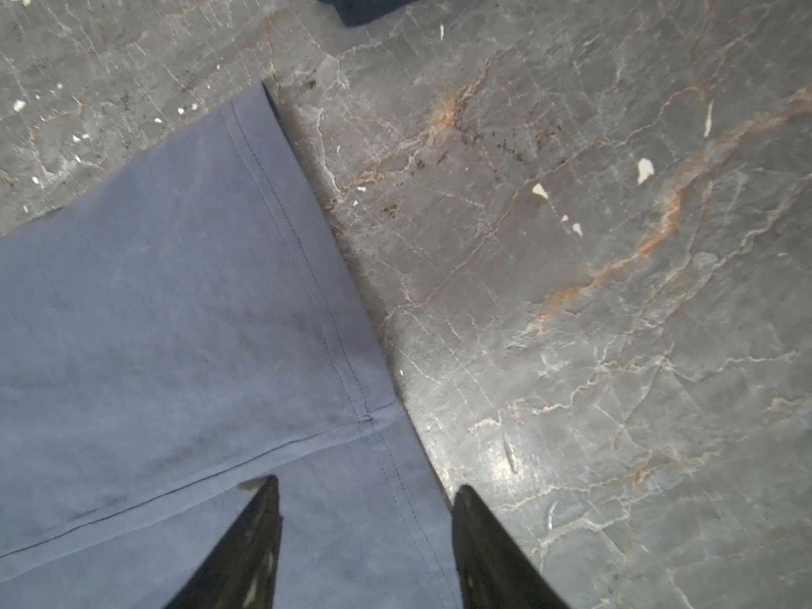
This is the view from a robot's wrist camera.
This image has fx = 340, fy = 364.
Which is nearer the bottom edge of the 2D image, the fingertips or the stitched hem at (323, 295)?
The fingertips are nearer the bottom of the 2D image than the stitched hem at (323, 295).
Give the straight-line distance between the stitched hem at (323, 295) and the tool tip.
9.9 centimetres in a straight line.
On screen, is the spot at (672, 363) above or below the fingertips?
In the shot, the spot at (672, 363) is above the fingertips.
